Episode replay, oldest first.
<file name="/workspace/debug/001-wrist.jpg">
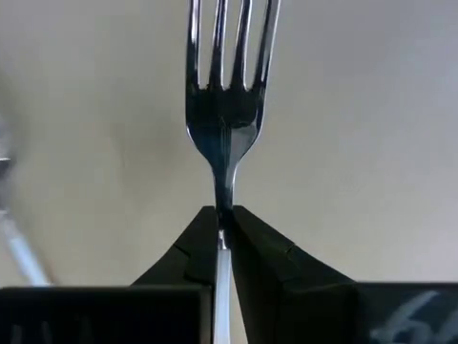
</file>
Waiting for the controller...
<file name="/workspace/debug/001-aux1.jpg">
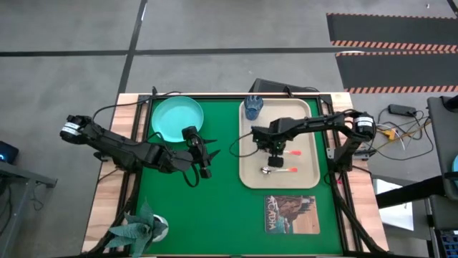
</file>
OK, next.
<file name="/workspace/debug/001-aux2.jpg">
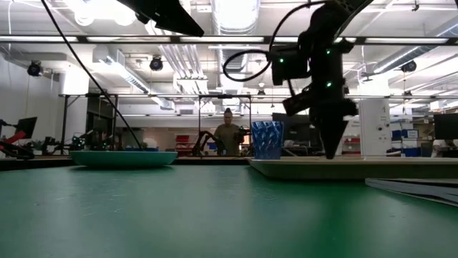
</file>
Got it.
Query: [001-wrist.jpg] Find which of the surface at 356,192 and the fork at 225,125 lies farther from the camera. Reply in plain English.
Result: As for the surface at 356,192 and the fork at 225,125, the farther away is the surface at 356,192.
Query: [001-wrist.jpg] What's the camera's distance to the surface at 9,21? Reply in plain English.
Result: Along the camera's viewing axis, the surface at 9,21 is 0.100 meters out.
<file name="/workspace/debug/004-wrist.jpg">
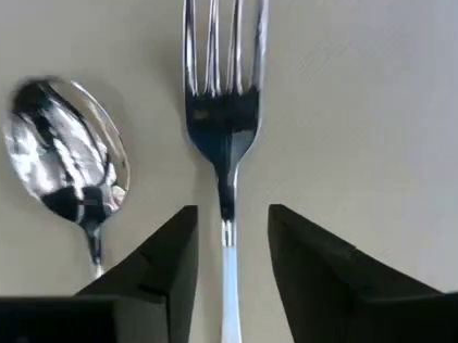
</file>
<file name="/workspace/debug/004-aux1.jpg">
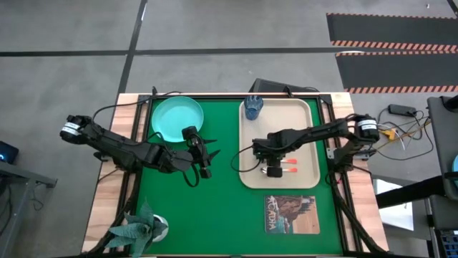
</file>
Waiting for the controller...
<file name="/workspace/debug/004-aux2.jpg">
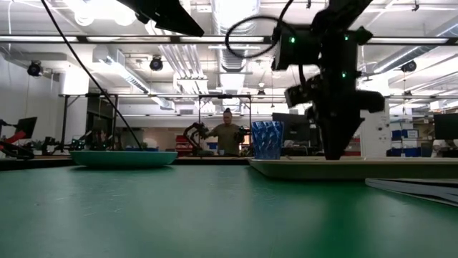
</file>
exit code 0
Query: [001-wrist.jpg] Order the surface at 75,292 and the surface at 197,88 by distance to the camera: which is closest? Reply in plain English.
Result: Of the surface at 197,88 and the surface at 75,292, the one nearer the lens is the surface at 75,292.
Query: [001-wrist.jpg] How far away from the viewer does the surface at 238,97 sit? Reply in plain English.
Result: The camera sees the surface at 238,97 at a depth of 0.100 meters.
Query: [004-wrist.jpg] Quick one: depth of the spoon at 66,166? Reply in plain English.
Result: The range from the camera to the spoon at 66,166 is 0.104 meters.
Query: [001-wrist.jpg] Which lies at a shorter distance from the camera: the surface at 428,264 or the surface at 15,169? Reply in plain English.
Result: Measured from the camera, the closer of the surface at 428,264 and the surface at 15,169 is the surface at 15,169.
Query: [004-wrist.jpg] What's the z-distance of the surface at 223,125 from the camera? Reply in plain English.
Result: The surface at 223,125 sits 0.114 meters from the camera.
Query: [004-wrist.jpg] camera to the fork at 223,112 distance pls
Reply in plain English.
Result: Looking through the camera, the fork at 223,112 is about 0.113 meters away.
